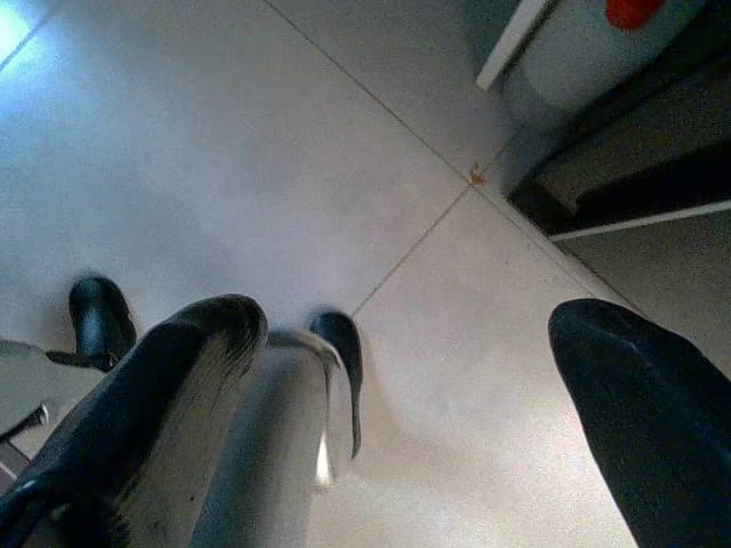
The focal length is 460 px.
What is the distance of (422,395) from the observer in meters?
0.63

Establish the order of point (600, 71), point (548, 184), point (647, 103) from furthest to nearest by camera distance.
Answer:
point (548, 184), point (600, 71), point (647, 103)

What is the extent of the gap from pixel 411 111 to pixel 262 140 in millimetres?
208

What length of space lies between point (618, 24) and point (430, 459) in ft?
1.80

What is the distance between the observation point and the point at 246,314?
0.310 feet

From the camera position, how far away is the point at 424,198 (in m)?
0.63

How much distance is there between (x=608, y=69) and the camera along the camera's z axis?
46.0 cm

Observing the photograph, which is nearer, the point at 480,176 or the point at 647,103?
the point at 647,103

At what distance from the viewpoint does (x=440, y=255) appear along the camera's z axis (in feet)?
2.08

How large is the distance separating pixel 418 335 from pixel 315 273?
164mm

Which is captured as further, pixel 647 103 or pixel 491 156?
pixel 491 156

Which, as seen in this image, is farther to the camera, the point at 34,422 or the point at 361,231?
the point at 361,231

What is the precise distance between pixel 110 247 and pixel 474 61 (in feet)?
1.83

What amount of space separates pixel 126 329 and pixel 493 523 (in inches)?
22.14

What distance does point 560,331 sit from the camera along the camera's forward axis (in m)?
0.10

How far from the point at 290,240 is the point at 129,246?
219mm

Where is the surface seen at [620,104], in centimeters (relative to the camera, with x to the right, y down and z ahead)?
(24.7, -15.9, 44.2)

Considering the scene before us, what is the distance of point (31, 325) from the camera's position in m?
0.63

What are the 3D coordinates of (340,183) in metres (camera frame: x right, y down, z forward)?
(-0.032, -0.117, 0.631)

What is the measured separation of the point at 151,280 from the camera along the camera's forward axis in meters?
0.63

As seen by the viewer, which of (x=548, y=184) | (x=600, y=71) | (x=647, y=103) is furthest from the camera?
(x=548, y=184)

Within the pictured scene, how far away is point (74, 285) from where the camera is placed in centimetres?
62.3

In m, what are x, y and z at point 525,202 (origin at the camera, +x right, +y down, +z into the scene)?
(0.215, -0.089, 0.614)
